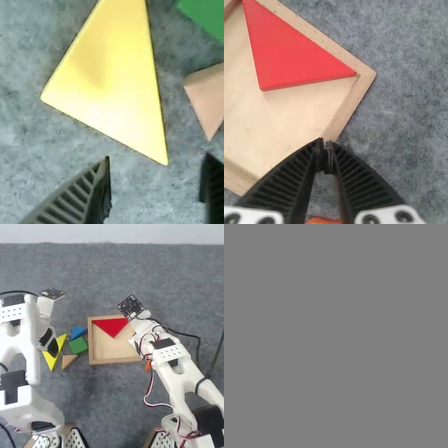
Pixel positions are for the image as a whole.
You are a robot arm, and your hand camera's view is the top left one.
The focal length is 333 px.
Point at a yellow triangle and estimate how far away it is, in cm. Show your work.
Pixel: (114, 78)
Edges: (54, 70), (153, 56)
Size in the image = √((153 − 54)² + (70 − 56)²) = 100 px
Real size ≈ 4.1 cm
Distance = focal length × real size ÷ size in the image = 333 × 4.1 ÷ 100 = 13.7 cm
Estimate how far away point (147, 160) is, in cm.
17.2
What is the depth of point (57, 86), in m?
0.140
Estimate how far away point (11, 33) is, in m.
0.132
